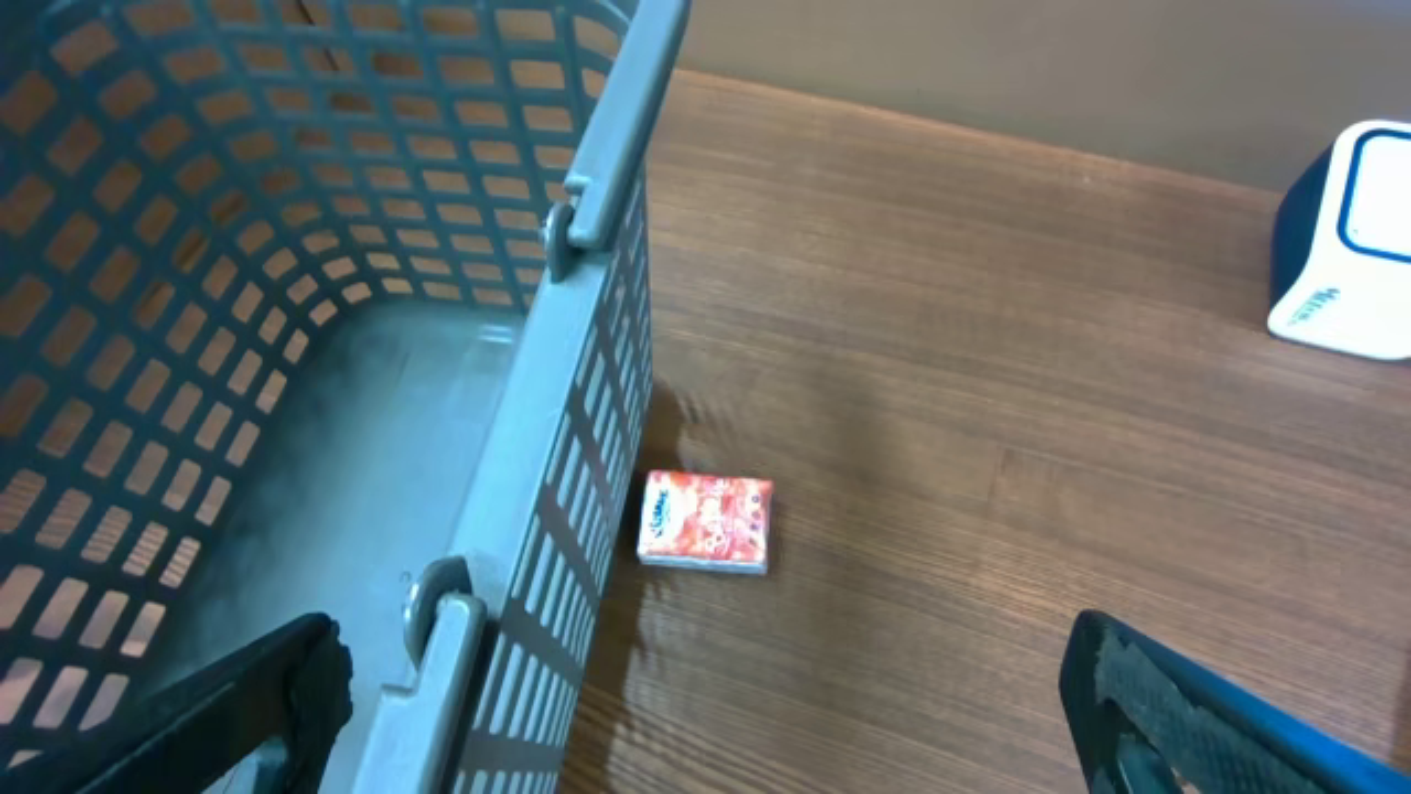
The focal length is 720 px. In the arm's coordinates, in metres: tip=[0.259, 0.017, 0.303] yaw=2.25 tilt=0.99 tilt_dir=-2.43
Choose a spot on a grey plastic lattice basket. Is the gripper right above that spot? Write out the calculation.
Grey plastic lattice basket: pixel (292, 164)
Spot straight below the gripper: (736, 772)
Offset right in the picture ~ -0.238 m
Offset up in the picture ~ 0.290 m
Picture right, in the arm's axes = (cos(yaw), sin(yaw)) = (cos(2.25), sin(2.25)) = (-0.628, 0.778)
Picture up, in the arm's axes = (-sin(yaw), cos(yaw)) = (-0.778, -0.628)
Move = offset right * picture right + offset up * picture up = -0.238 * (-0.628, 0.778) + 0.290 * (-0.778, -0.628) = (-0.076, -0.367) m
Goal = tip + move = (0.259, 0.017) + (-0.076, -0.367) = (0.183, -0.350) m
Distance to move = sqrt((-0.076)**2 + (-0.367)**2) = 0.375 m
Lined up (within 0.02 m)? 0.375 >= 0.02, so no
